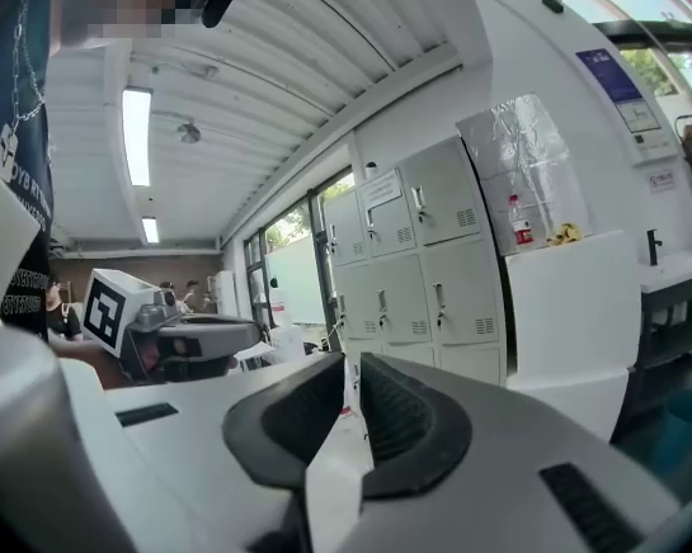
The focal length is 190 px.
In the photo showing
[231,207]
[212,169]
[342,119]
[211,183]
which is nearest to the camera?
[342,119]

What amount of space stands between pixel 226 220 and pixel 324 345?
3.270 metres

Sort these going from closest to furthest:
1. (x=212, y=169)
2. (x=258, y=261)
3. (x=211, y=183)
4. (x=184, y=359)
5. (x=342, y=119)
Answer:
(x=184, y=359), (x=342, y=119), (x=212, y=169), (x=211, y=183), (x=258, y=261)

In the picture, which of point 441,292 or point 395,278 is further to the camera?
point 395,278

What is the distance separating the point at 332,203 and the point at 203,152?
1.788 m

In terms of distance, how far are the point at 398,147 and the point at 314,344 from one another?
254.5 centimetres

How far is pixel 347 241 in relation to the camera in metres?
1.137

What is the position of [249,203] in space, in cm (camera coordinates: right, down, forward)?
(-169.8, -125.1, 301.3)

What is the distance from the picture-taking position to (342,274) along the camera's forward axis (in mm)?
1162

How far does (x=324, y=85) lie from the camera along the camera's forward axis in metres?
1.178

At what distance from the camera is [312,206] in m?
2.484

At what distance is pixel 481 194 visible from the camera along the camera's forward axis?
0.675 metres

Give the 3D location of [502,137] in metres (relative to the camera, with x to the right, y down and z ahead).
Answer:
(0.685, -0.597, 0.564)

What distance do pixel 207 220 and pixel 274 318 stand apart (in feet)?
9.084

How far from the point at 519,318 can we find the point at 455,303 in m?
0.264

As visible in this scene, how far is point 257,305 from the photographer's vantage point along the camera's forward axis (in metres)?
4.023

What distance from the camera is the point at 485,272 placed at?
65.3 centimetres

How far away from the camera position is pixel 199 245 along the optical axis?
13.394 feet

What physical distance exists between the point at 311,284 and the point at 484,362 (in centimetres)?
231.2

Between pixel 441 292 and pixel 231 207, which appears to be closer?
pixel 441 292

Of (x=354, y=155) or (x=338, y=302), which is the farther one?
(x=354, y=155)

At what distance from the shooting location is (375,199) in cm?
97.2

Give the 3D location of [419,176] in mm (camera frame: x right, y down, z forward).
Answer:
(343, -461, 786)
